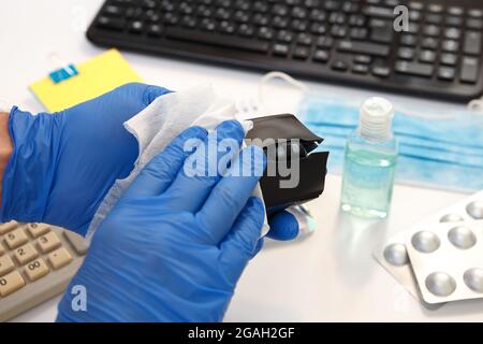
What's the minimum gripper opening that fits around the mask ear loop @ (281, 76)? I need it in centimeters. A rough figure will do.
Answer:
4 cm
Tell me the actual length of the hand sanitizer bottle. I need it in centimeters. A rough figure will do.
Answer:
10 cm
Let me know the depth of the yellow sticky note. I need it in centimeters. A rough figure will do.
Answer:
86 cm
